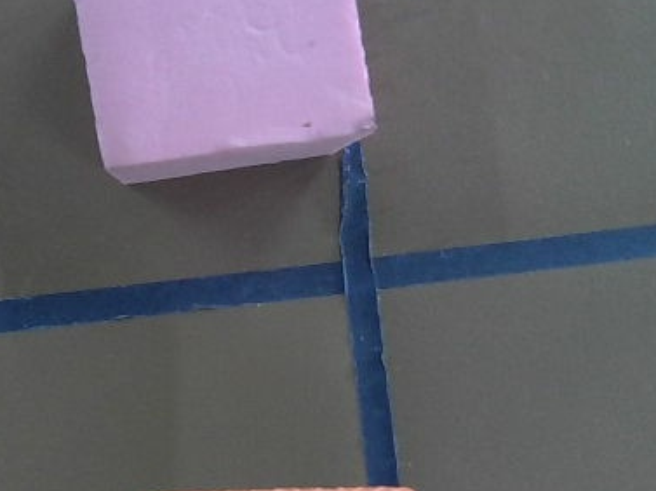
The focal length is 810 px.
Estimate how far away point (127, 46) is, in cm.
17.8
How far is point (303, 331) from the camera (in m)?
0.24
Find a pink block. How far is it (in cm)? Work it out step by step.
Location: (220, 28)
Edge pixels: (83, 46), (354, 2)
Size in the image = sqrt((354 - 83)^2 + (46 - 2)^2) = 275 px
True size: about 6.1 cm
Distance from the camera = focal length * true size / size in the image = 810 * 6.1 / 275 = 18.0 cm
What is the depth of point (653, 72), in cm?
24.6
